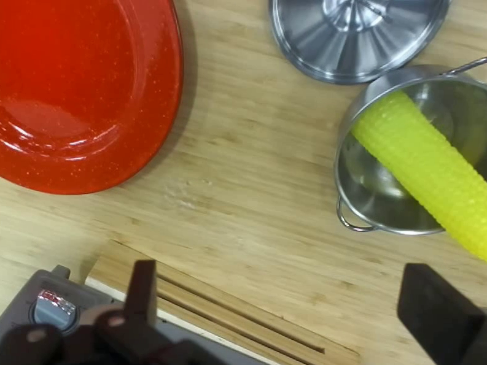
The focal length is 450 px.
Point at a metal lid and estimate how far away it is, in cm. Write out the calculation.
Position in the image: (346, 38)
Endpoints: (277, 42), (428, 42)
Span in the image = 428 − 277 = 151 px
Physical span ≈ 10.3 cm
Depth = focal length × physical span / span in the image = 450 × 10.3 / 151 = 30.7 cm
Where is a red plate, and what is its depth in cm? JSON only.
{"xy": [46, 75], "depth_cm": 39.4}
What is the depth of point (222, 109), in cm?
38.1
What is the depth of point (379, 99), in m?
0.29
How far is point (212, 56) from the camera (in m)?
0.36
